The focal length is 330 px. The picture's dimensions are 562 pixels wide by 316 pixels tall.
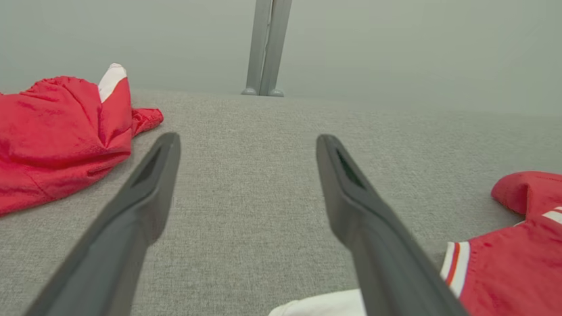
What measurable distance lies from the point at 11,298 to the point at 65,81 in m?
0.199

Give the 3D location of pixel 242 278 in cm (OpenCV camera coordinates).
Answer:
(-2.5, 7.7, 21.7)

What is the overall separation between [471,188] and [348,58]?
514mm

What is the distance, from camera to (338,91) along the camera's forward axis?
829mm

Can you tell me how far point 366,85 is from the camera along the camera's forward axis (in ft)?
2.747

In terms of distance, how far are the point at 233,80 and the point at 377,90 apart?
0.365 metres

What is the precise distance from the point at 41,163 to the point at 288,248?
0.650 feet

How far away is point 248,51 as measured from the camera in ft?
2.362

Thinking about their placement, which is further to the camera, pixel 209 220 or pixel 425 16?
pixel 425 16

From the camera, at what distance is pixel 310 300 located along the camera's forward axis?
201mm

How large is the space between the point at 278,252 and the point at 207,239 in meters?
0.050

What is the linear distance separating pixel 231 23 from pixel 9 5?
44.0 cm

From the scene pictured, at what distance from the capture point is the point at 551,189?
0.291 metres

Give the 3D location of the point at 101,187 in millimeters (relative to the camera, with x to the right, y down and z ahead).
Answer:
(-144, 24, 251)

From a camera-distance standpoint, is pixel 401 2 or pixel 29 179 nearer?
pixel 29 179

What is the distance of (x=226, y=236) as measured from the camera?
0.239m

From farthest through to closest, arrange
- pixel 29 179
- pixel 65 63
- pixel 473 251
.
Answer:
pixel 65 63
pixel 473 251
pixel 29 179

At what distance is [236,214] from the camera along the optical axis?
25.6cm

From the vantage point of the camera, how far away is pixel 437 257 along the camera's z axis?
10.36 inches

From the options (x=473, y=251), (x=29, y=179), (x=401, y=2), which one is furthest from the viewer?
(x=401, y=2)

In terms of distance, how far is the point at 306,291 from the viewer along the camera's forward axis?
0.221m

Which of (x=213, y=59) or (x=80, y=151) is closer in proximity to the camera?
(x=80, y=151)

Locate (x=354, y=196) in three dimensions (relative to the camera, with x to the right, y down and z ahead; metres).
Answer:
(0.017, 0.009, 0.084)
